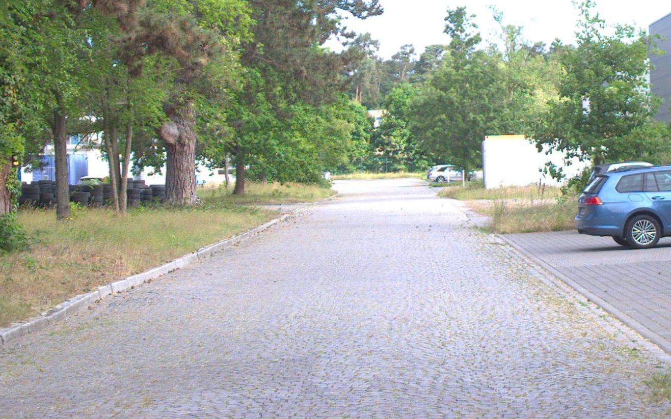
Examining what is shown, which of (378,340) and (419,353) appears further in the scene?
(378,340)

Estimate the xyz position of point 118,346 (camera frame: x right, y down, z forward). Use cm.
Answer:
(-193, 121, 1561)

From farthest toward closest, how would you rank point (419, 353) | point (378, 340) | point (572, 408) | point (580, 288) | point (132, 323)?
point (580, 288)
point (132, 323)
point (378, 340)
point (419, 353)
point (572, 408)

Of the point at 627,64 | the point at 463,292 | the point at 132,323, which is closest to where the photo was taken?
the point at 132,323

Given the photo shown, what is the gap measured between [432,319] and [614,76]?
25.7 m

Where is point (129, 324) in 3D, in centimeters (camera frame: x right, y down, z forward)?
(-212, 117, 1803)

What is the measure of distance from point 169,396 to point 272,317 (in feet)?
20.4

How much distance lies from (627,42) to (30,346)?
28146 mm

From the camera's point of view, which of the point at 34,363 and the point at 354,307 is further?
the point at 354,307

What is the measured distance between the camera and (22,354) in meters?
15.6

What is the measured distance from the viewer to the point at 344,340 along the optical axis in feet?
49.7

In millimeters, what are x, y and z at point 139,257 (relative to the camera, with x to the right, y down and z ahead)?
(-3050, 747, 27264)

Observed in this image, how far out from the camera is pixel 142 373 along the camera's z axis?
13.1 metres

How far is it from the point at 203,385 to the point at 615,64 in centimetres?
3139

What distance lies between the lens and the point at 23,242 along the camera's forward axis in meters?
25.8

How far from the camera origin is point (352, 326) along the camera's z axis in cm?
1644

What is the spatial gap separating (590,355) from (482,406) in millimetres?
3460

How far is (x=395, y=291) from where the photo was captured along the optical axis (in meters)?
21.0

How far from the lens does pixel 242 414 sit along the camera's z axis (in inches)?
419

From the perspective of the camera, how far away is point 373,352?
46.5ft

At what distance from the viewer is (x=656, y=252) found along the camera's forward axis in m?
29.4

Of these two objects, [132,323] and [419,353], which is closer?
[419,353]

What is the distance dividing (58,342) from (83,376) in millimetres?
3363
